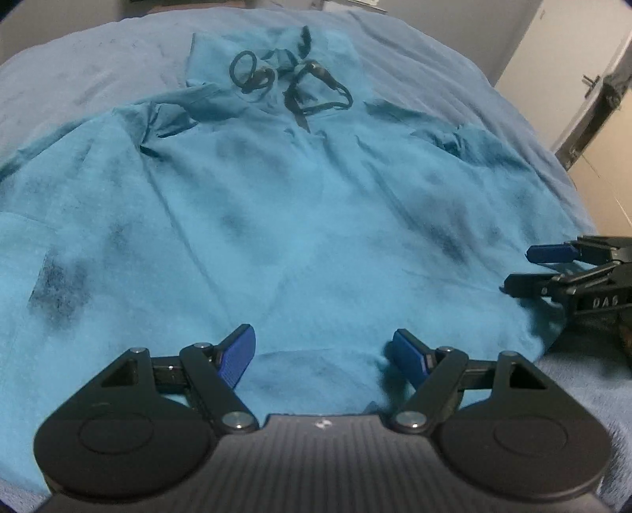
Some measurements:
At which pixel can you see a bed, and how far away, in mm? (431, 72), 583 mm
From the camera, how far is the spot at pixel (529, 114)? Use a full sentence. The spot at pixel (529, 114) sits 1884 mm from the camera.
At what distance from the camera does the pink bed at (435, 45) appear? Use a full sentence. This image doesn't seem to have a pink bed in it.
